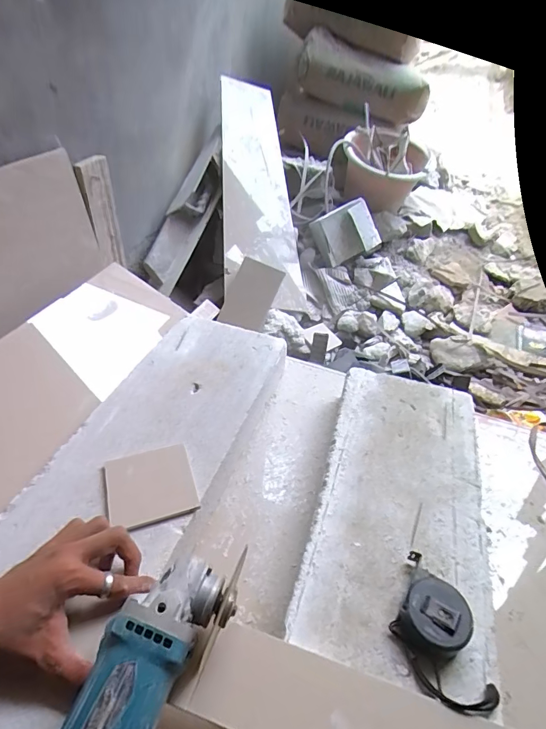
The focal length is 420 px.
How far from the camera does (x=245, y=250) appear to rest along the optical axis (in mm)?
942

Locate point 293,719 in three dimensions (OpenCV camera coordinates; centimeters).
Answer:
(1.7, 29.3, 34.6)

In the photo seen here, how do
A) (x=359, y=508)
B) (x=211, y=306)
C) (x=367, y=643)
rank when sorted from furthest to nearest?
(x=211, y=306), (x=359, y=508), (x=367, y=643)

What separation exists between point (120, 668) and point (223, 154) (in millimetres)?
928

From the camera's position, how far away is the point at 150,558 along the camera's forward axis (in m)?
0.448

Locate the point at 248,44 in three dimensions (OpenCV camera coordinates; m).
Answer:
(-0.066, -0.876, 1.149)

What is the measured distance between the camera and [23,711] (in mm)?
347

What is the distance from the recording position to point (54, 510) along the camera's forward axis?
47.8 cm

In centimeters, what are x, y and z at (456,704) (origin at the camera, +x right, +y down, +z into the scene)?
(15.8, 29.2, 36.0)

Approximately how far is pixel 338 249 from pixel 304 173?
0.207 m

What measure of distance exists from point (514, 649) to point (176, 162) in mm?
1039

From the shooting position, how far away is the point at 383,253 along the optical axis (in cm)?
109.6

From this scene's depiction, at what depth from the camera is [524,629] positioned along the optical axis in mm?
477

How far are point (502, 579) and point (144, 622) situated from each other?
1.420 feet

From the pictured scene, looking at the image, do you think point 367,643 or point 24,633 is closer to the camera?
point 24,633

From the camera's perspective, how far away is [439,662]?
38.7 centimetres

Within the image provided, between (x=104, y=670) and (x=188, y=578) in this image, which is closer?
(x=104, y=670)

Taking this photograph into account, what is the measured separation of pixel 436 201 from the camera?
47.26 inches

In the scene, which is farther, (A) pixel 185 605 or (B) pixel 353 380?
(B) pixel 353 380

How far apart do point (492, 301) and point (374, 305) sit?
11.86 inches

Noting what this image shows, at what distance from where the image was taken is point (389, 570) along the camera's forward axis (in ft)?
1.478

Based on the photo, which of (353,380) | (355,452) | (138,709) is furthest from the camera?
(353,380)

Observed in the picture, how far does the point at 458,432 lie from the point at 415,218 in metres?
0.720
